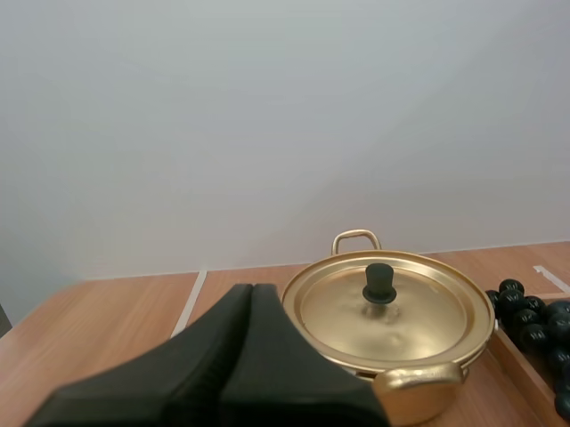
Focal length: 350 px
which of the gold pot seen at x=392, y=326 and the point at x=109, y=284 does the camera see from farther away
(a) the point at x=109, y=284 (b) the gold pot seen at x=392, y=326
a
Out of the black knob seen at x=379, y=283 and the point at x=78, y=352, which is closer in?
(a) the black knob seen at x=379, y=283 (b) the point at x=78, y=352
a
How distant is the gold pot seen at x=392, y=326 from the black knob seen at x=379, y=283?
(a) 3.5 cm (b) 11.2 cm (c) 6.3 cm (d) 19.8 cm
a
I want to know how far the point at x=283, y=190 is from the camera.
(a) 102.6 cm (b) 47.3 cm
b
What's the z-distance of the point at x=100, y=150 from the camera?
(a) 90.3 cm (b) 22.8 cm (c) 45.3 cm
c
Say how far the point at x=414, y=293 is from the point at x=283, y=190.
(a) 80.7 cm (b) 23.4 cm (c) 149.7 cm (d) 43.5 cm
b
